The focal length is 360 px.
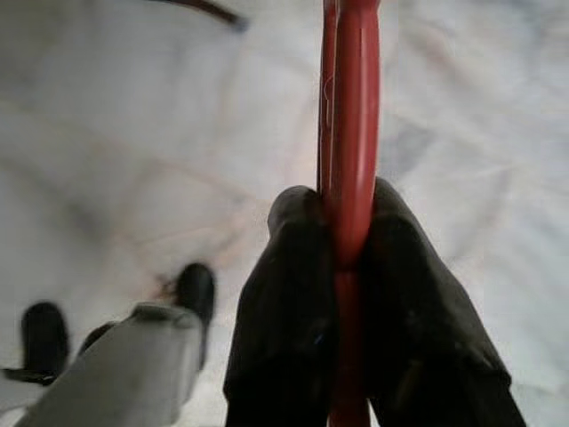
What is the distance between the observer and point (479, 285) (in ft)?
2.36

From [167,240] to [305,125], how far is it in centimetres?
32.2

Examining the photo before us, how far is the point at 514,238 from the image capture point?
2.412ft

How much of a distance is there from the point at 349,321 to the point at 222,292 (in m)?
0.59

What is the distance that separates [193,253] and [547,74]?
0.81 meters

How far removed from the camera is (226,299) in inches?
24.69

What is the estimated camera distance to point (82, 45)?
2.565ft

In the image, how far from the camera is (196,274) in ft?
1.99

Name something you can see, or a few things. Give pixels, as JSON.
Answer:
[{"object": "red hanger", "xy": [354, 134]}]

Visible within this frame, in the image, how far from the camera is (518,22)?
76.3 centimetres

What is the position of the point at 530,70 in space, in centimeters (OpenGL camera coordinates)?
(51.6, 29.7, -76.1)

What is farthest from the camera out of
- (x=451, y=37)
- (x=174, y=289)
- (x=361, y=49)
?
(x=451, y=37)

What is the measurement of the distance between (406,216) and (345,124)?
2.1cm

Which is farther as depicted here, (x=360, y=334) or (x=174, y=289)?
(x=174, y=289)

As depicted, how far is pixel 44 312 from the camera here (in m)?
0.58

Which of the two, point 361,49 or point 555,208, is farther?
point 555,208

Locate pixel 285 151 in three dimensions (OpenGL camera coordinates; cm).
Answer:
(-0.1, 10.8, -66.1)

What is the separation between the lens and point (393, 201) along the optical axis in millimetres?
74
